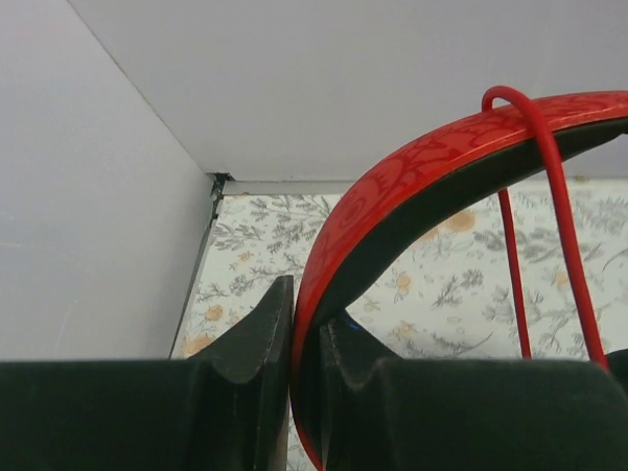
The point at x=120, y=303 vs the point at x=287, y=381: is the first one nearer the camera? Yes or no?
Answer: no
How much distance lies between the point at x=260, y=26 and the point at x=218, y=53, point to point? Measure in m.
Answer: That's roughly 0.052 m.
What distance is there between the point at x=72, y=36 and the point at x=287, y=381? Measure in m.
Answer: Somewhere around 0.373 m.
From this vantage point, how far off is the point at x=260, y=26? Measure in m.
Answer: I'd say 0.337 m.
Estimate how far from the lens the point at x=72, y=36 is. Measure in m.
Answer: 0.345 m from the camera.
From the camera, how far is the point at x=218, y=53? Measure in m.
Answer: It's roughly 0.367 m from the lens.
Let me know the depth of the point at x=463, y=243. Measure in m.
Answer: 0.405 m from the camera.
